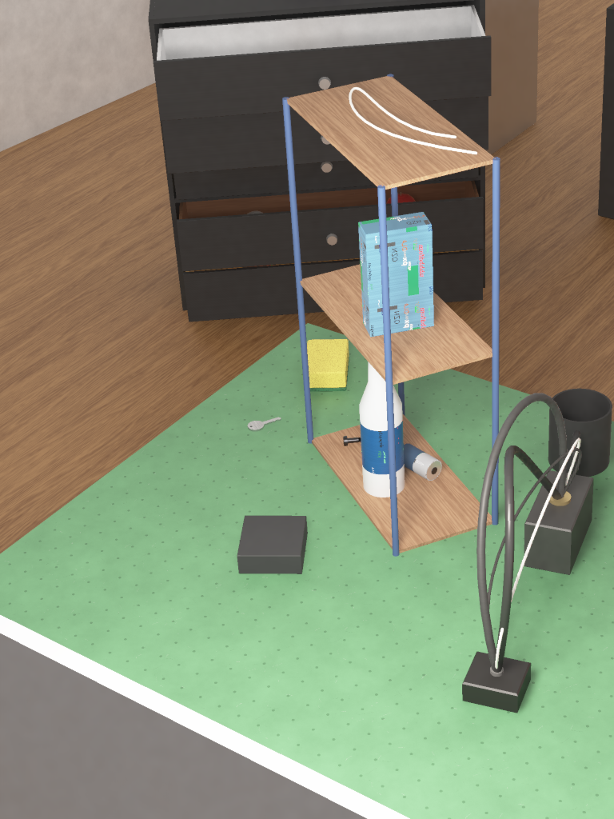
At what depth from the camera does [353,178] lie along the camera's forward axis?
3963 millimetres

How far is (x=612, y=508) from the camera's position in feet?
7.50

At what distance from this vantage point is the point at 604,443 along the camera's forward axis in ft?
7.65

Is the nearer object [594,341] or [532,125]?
[594,341]

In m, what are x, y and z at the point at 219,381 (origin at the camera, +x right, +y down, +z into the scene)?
(-0.207, -0.065, 3.866)

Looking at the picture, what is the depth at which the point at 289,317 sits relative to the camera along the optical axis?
13.445ft

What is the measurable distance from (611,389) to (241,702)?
193.9 centimetres

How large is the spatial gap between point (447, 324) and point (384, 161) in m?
0.29

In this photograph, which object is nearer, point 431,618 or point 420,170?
point 420,170

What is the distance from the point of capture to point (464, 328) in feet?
7.14

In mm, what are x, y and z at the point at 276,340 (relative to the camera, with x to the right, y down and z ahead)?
(-76, -170, 4008)

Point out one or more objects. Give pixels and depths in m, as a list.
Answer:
- bottle (378,437): 2.275 m
- sponge (328,365): 2.579 m

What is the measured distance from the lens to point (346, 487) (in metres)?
2.36

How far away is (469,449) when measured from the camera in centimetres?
242.7

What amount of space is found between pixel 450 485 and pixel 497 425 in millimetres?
193

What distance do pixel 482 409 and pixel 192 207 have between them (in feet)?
6.06

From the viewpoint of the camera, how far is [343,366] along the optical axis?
2572 millimetres
